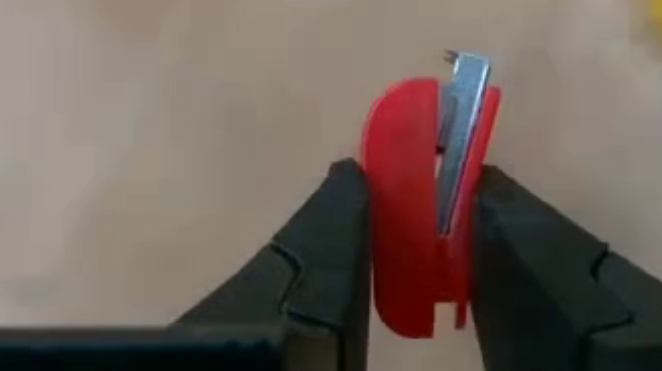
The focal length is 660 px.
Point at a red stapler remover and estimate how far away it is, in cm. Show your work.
Pixel: (418, 200)
Endpoints: (398, 334), (437, 79)
Span in pixels = √((437 − 398)² + (334 − 79)²) = 258 px
Actual span ≈ 3.9 cm
Depth = focal length × actual span / span in pixels = 660 × 3.9 / 258 = 10.0 cm
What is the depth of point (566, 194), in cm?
12.8
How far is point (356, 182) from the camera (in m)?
0.098
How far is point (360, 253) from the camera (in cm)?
8.3
